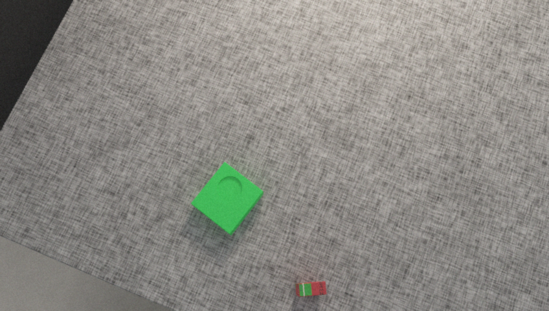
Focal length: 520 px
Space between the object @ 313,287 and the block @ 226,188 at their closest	0.121m
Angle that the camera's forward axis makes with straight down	14°
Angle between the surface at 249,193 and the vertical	90°
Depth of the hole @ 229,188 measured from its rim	0.003m
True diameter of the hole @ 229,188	0.038m
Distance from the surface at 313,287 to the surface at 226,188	0.208m
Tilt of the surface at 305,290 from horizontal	0°
